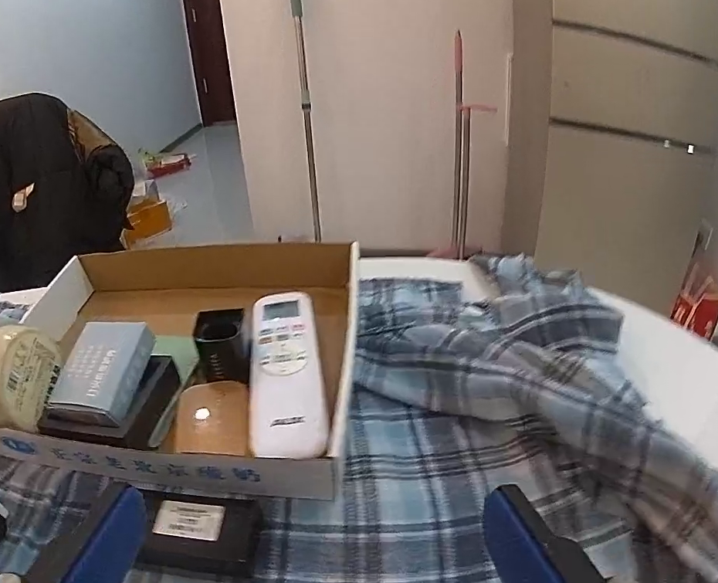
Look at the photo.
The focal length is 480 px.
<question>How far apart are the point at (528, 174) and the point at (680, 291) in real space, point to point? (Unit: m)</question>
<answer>0.61 meters</answer>
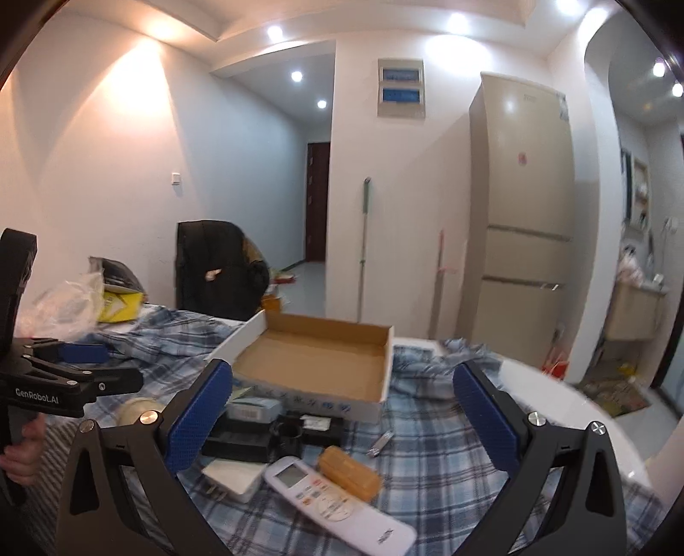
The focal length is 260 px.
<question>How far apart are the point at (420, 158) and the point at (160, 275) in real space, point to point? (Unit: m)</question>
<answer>2.12 meters</answer>
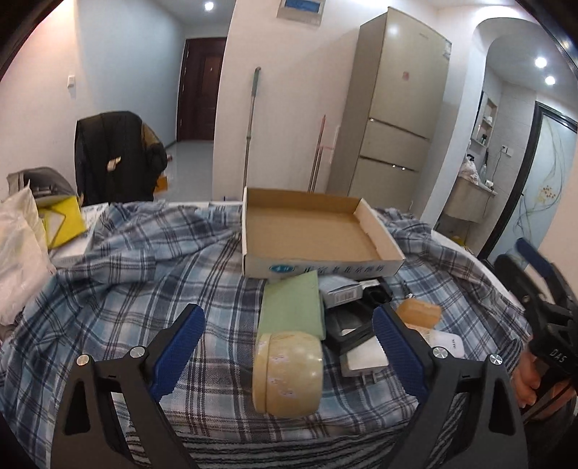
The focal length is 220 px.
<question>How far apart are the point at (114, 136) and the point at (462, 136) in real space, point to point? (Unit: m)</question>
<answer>2.45 meters</answer>
